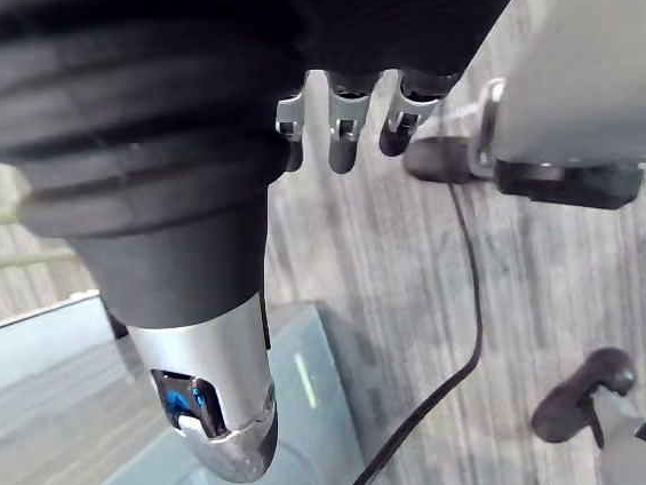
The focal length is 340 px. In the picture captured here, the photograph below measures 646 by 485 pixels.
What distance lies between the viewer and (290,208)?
64.3 centimetres

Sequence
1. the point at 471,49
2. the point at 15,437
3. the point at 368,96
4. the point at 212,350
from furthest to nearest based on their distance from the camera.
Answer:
the point at 15,437 > the point at 368,96 > the point at 471,49 > the point at 212,350

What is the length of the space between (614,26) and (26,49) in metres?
0.164

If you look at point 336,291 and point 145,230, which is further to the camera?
point 336,291

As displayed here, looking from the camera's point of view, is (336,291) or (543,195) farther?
(336,291)

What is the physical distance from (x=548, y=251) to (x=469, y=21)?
1.874ft

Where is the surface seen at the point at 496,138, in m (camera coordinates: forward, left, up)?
(0.245, -0.119, 0.071)

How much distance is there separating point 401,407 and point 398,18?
0.703 meters

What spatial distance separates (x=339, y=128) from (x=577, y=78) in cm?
9.7

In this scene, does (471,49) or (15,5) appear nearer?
(15,5)

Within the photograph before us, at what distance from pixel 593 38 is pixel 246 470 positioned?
18.4 cm

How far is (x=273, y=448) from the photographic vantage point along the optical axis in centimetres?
9.8

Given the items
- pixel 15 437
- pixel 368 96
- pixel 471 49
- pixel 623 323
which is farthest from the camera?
pixel 623 323

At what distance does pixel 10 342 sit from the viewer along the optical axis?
0.597 metres

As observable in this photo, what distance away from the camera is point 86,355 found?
666 millimetres

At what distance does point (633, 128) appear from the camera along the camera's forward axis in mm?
138

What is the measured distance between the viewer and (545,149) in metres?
0.199

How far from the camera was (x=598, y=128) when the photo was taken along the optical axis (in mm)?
152

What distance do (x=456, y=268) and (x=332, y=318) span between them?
9.48 inches

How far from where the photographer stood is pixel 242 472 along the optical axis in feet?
0.303

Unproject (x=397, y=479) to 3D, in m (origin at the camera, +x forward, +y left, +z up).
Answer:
(0.696, -0.149, -0.477)

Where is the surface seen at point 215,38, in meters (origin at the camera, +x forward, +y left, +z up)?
(0.045, 0.014, 0.027)

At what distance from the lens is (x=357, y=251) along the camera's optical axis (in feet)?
2.049
